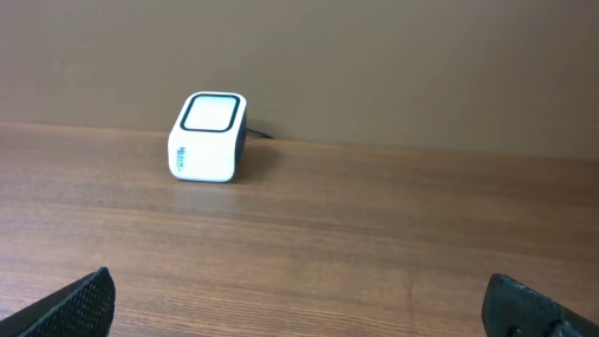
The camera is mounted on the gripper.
I want to know how far the spot at pixel column 307, row 57 is from the camera. Use mm.
578
Relative to the camera, is the spot at pixel column 147, row 169 nearer than the spot at pixel column 372, row 284? Write 1 for yes and 0 for no.
0
Would you say the spot at pixel column 499, row 124 sits under 900 millimeters away from the camera? Write 1 for yes and 0 for no.
1
Which is closer to where the photo was taken from, the spot at pixel column 430, row 53 or the spot at pixel column 313, row 140?
spot at pixel column 430, row 53
Say how far the spot at pixel column 447, row 233 is from the spot at pixel column 499, row 124. Use mm.
266
